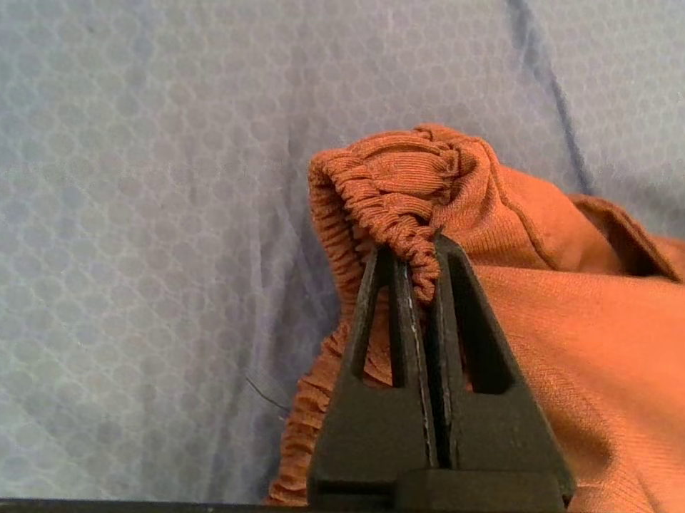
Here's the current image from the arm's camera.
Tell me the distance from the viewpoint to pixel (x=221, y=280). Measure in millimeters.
~151 millimeters

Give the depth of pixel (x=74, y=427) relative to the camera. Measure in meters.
~0.140 meters

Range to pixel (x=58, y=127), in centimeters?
~13.6 centimeters

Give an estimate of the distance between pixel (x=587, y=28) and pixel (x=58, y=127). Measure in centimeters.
~19.3 centimeters

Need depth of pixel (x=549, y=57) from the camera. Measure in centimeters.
~17.9 centimeters

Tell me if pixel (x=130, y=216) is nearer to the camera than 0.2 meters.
yes

